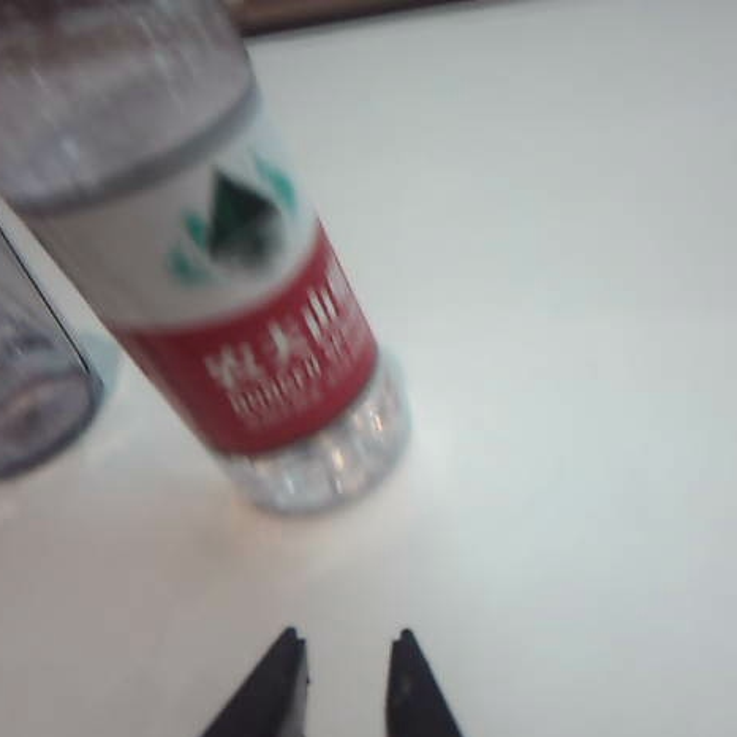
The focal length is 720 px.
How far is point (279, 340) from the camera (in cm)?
18.1
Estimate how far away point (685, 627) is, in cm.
17.3
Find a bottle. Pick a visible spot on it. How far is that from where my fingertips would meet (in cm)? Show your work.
Where the fingertips would meet: at (349, 657), depth ≈ 9.6 cm
Bottle: at (111, 117), depth ≈ 13.9 cm
Ahead = object depth − fingertip depth = 13.9 − 9.6 = 4.3 cm
Right of the fingertips ≈ -5.0 cm
Down from the fingertips ≈ -8.7 cm
Straight-line distance = √(ahead² + right² + down²) = √(4.3² + (-5.0)² + (-8.7)²) = 10.9 cm
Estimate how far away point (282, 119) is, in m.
0.49
